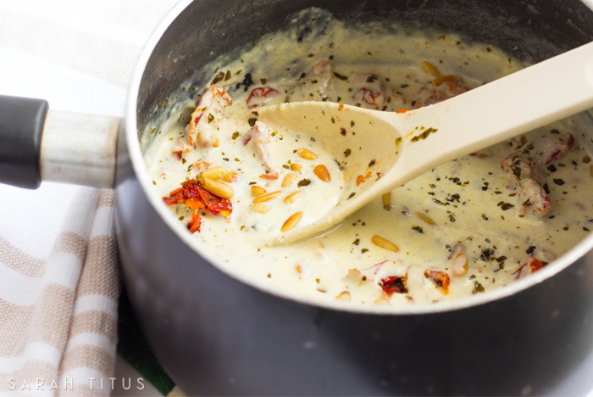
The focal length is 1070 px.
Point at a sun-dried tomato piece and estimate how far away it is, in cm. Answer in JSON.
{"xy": [213, 201], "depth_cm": 40.4}
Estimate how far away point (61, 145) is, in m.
0.349
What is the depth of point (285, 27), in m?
0.457
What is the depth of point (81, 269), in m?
0.392
